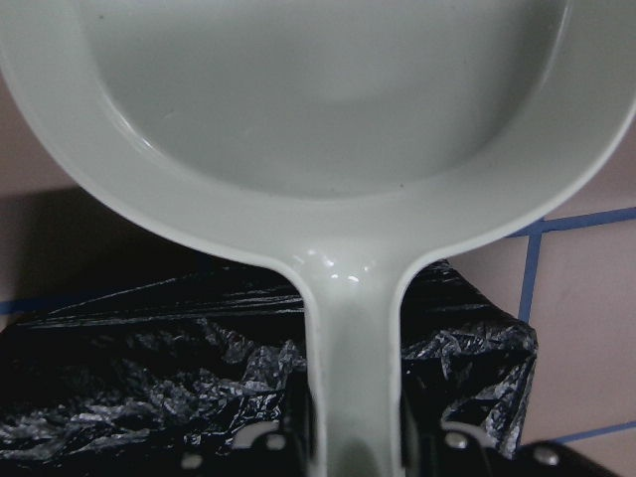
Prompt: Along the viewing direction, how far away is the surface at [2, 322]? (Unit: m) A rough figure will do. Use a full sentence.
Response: The depth of the surface at [2, 322] is 0.30 metres.

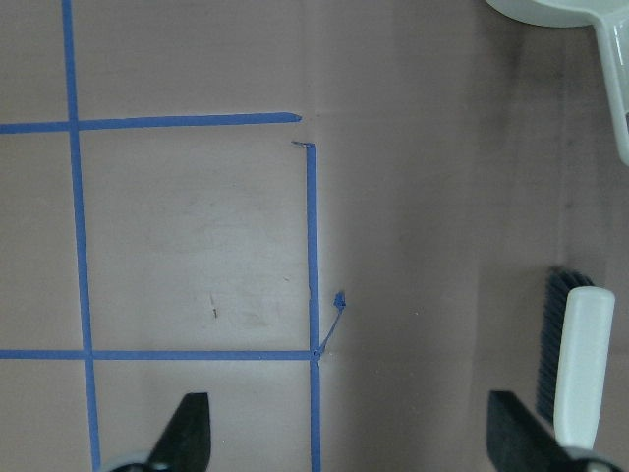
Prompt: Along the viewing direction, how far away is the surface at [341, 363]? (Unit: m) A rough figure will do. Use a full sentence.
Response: The depth of the surface at [341, 363] is 0.47 metres.

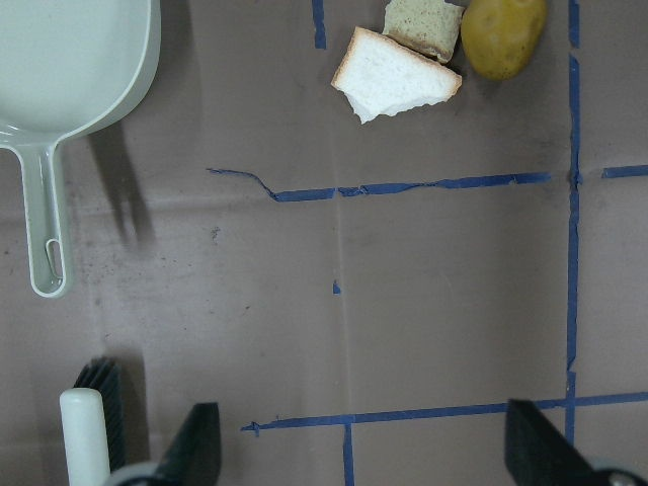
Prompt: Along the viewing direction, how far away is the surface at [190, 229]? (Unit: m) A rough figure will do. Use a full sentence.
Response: The depth of the surface at [190, 229] is 0.47 metres.

